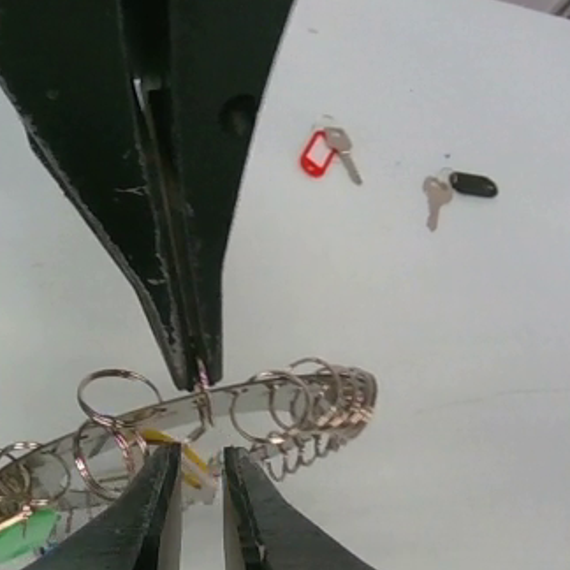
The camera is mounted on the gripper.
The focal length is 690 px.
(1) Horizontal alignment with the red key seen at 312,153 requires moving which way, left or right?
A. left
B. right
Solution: B
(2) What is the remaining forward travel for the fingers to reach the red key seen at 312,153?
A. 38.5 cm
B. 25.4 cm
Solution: A
